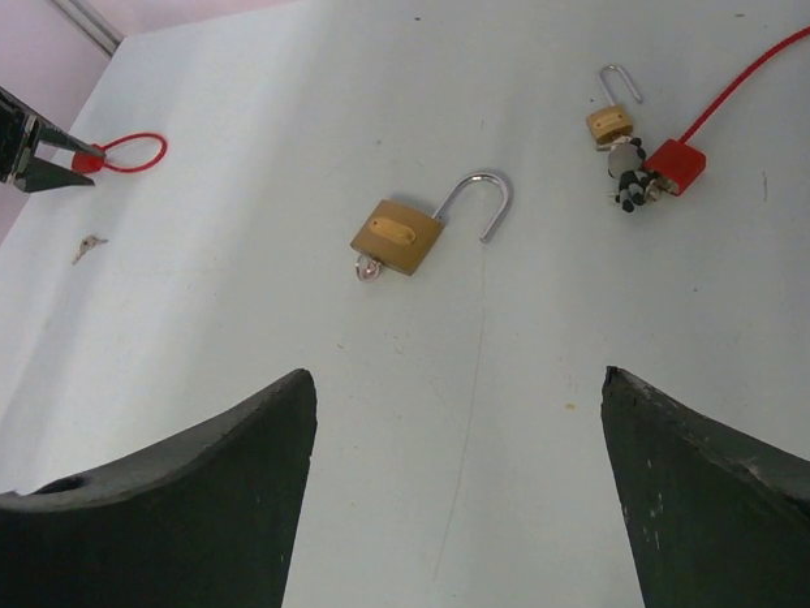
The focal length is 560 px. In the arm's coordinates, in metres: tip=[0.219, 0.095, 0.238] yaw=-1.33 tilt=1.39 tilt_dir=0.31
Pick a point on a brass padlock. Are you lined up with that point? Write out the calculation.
Brass padlock: pixel (400, 233)
Where the gripper would land if lowered straight down: (591, 509)
Error right in the picture ≈ -0.127 m
Error up in the picture ≈ 0.221 m
Picture right, in the arm's axes = (cos(yaw), sin(yaw)) = (cos(-1.33), sin(-1.33)) = (0.238, -0.971)
Picture up, in the arm's axes = (-sin(yaw), cos(yaw)) = (0.971, 0.238)
Move = error right × picture right + error up × picture up = -0.127 × (0.238, -0.971) + 0.221 × (0.971, 0.238) = (0.184, 0.176) m
New position = tip + move = (0.219, 0.095) + (0.184, 0.176) = (0.403, 0.271) m
Distance to move = √(0.184² + 0.176²) = 0.255 m
Lined up (within 0.02 m)? 0.255 ≥ 0.02, so no
